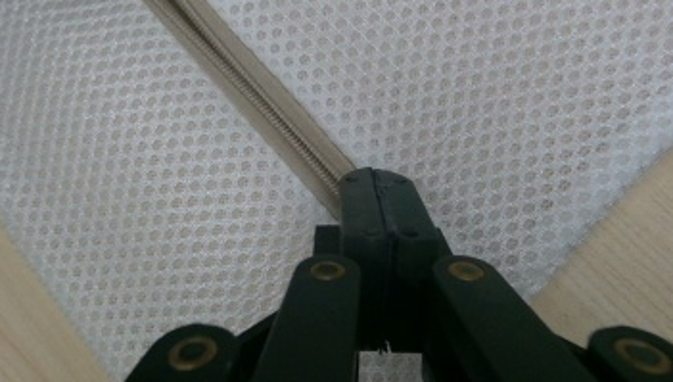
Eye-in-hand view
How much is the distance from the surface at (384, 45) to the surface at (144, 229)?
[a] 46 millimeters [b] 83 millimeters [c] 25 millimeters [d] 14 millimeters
[b]
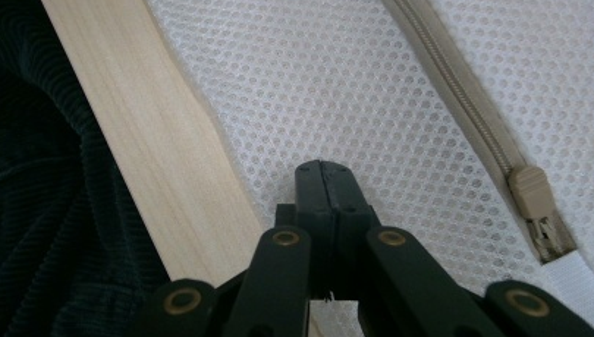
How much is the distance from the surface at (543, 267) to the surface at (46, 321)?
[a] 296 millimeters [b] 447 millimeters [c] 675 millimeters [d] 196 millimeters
[d]
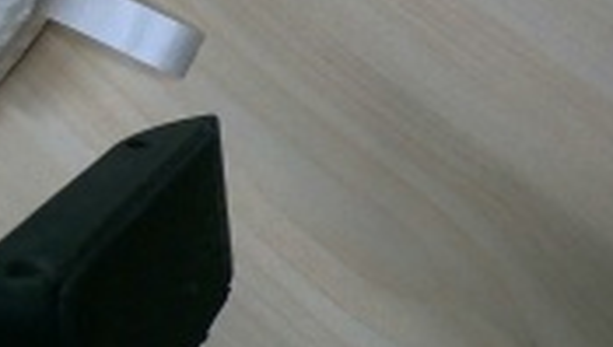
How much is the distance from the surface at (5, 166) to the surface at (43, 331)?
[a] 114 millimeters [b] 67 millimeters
[a]
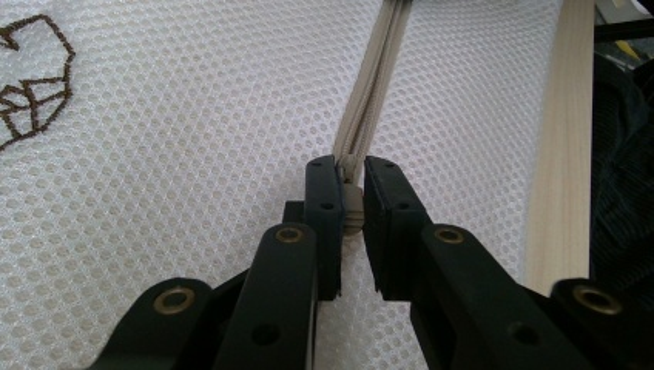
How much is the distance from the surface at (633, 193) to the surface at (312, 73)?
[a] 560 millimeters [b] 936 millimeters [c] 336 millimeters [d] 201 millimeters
[d]
